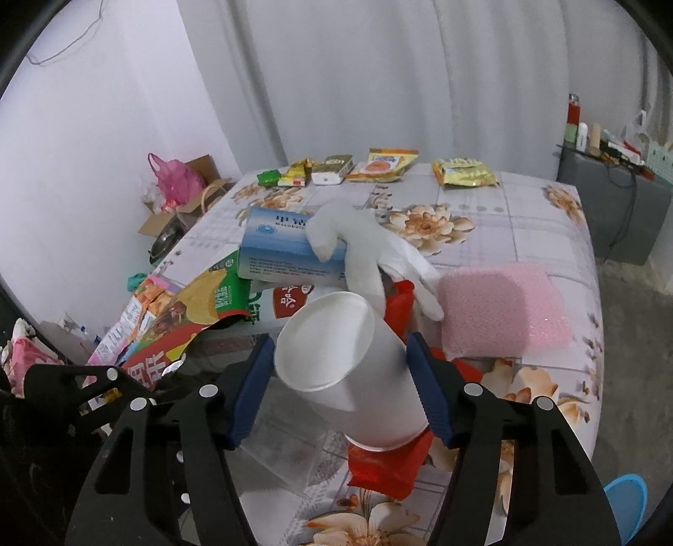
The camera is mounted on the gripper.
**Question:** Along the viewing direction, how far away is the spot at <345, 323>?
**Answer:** 4.4 inches

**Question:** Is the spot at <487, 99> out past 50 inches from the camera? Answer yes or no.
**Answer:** no

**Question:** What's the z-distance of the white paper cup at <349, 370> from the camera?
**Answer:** 3.8 inches

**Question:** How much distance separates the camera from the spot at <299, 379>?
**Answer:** 4.0 inches

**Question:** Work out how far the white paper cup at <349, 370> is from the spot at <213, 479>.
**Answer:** 2.6 inches

